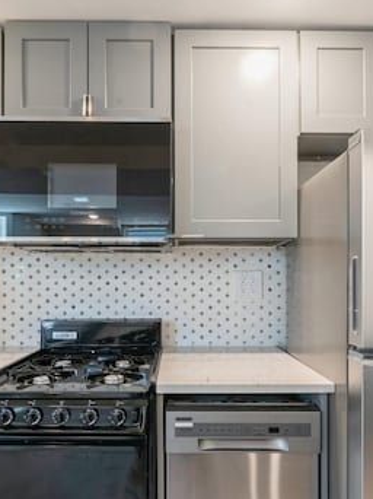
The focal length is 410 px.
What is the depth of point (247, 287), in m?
2.064
